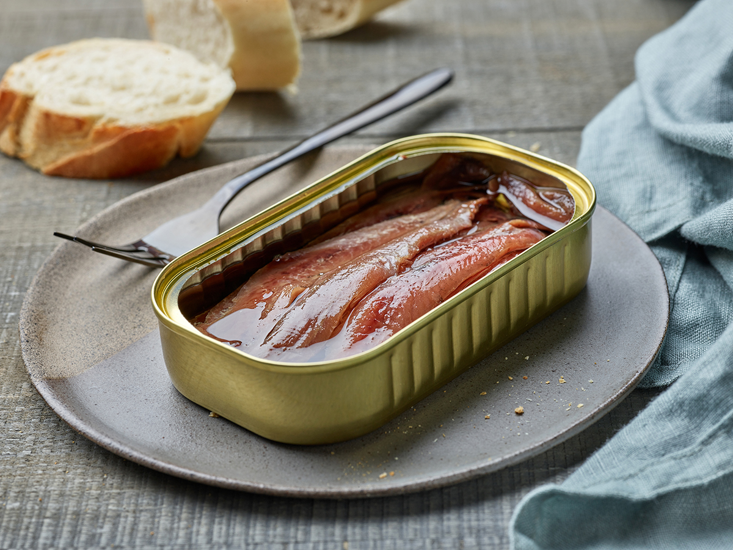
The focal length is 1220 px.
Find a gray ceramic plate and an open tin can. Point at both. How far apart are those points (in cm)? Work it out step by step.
Gray ceramic plate: pixel (390, 459), depth ≈ 24.7 cm
Open tin can: pixel (390, 360), depth ≈ 24.4 cm
Difference in the image plane ≈ 2.0 cm
Depth difference = 24.7 - 24.4 = 0.3 cm
Straight-line distance = sqrt(difference in the image plane^2 + depth difference^2) = sqrt(2.0^2 + 0.3^2) = 2.0 cm
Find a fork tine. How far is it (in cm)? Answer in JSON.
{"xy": [98, 244], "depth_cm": 29.8}
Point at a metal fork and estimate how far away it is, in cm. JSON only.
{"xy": [212, 209], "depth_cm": 32.2}
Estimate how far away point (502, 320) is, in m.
0.268
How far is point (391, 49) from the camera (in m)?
0.446
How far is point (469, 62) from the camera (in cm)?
43.1
